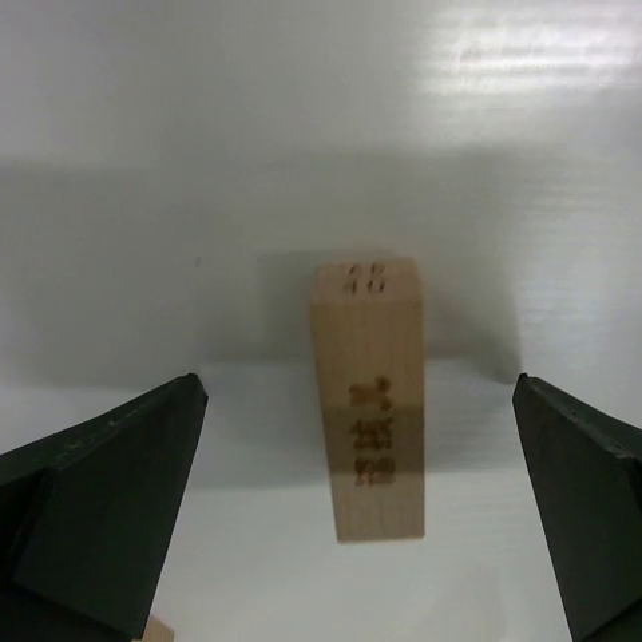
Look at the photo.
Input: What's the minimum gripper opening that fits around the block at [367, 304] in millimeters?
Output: Around 24 mm
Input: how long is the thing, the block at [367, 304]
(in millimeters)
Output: Around 75 mm
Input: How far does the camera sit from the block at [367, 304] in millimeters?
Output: Around 111 mm
